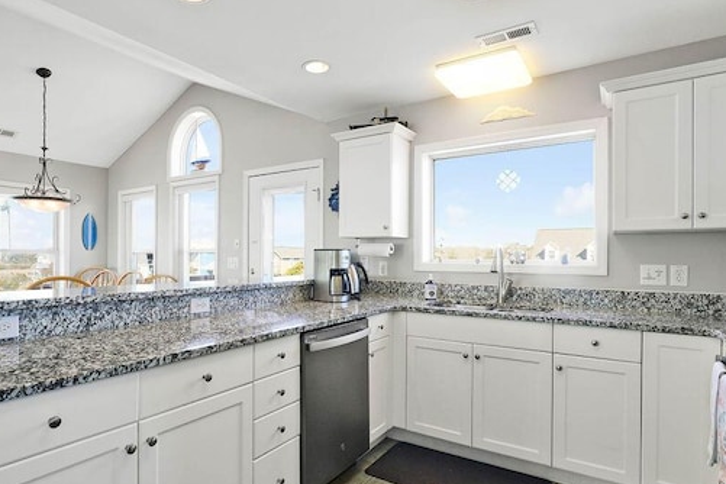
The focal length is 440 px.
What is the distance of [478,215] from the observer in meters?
3.35

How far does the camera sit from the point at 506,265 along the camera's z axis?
3.11 meters

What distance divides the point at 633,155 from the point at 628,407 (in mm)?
1315

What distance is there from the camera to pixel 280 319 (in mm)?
2204

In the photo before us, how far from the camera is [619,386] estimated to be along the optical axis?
2.26 m

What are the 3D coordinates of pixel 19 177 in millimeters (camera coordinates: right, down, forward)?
(-4144, -777, 4964)

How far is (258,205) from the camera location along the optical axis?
4367 millimetres

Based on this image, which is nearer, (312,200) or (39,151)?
(312,200)

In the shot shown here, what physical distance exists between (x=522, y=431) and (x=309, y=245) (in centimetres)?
234

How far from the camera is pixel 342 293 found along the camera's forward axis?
120 inches

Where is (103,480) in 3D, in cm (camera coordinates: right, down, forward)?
(-77, 71, 121)

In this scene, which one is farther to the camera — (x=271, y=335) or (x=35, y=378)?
(x=271, y=335)

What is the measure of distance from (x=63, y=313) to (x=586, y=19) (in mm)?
2786

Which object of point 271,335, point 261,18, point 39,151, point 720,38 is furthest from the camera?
point 39,151

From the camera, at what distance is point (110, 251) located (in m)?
5.73

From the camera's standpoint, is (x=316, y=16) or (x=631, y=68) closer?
(x=316, y=16)

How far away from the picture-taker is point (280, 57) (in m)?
2.61

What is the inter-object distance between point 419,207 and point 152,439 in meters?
2.53

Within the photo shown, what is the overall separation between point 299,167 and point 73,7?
2.24 m

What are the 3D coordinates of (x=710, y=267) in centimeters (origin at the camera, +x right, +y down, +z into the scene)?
(190, 15, 256)

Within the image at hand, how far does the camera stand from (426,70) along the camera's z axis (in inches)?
113

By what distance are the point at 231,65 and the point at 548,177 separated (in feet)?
7.27

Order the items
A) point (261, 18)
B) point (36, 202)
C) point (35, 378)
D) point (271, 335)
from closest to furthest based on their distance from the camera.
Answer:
point (35, 378), point (271, 335), point (261, 18), point (36, 202)
